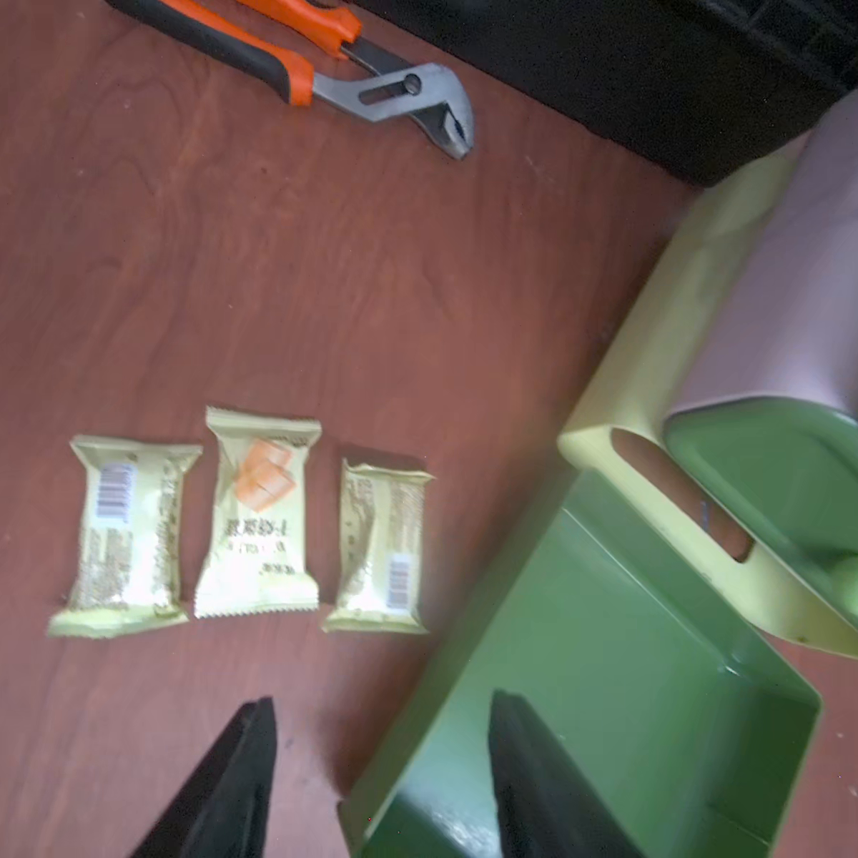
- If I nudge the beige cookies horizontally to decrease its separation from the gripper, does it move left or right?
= right
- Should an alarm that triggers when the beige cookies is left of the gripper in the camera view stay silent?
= no
